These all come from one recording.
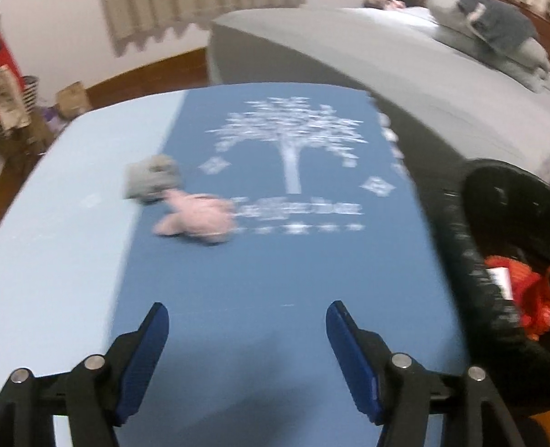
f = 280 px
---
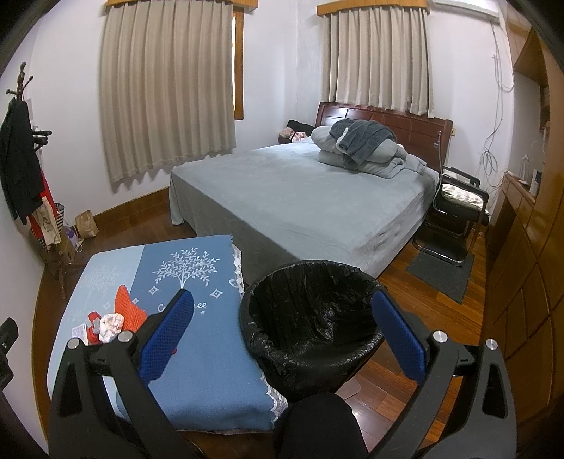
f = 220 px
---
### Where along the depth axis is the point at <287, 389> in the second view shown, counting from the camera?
approximately 0.350 m

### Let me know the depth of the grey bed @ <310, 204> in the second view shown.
approximately 1.040 m

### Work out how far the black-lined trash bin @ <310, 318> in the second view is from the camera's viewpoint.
approximately 0.581 m

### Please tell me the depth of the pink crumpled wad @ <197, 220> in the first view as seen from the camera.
approximately 0.234 m

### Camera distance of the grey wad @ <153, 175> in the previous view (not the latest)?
approximately 0.269 m

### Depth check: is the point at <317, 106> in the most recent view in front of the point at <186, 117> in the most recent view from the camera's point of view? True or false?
false

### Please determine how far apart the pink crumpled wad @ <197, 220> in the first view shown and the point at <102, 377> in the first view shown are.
approximately 0.182 m

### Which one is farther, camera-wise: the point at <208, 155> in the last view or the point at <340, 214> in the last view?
the point at <208, 155> in the last view

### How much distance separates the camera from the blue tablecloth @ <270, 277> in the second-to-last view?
approximately 0.233 m

